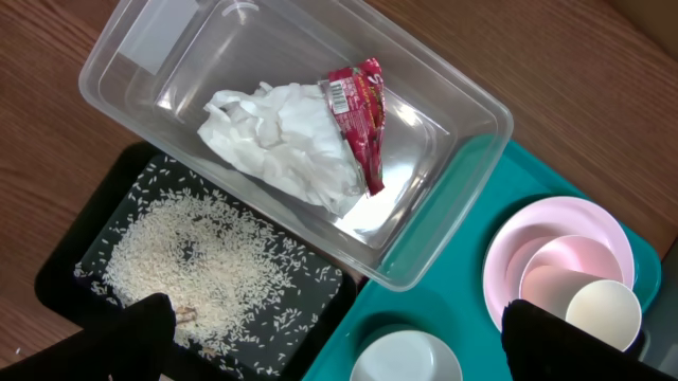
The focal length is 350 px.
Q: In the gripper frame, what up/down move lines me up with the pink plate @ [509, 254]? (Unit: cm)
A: Down by 16.9 centimetres
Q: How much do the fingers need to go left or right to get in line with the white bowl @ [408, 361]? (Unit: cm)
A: Right by 7.8 centimetres
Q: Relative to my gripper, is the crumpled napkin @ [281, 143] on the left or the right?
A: Left
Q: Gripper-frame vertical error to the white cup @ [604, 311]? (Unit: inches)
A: Down by 6.7 inches
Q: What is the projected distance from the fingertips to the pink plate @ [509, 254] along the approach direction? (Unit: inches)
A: 10.1 inches
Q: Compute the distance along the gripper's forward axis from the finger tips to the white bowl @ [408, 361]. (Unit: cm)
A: 19.9 centimetres
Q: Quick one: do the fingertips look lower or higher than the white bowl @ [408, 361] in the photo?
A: Higher
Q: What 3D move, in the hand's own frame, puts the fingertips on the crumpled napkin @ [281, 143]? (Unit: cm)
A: Left by 5.9 centimetres, then down by 3.6 centimetres, then forward by 26.0 centimetres
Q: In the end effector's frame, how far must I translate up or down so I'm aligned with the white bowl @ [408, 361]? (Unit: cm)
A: Down by 27.9 centimetres
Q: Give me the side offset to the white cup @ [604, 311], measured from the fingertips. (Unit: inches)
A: Right by 9.7 inches
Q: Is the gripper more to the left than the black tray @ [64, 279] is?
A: No
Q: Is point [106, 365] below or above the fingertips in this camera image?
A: Below
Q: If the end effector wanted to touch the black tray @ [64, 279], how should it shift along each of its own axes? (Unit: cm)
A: Left by 29.0 centimetres, then down by 16.7 centimetres, then forward by 20.8 centimetres
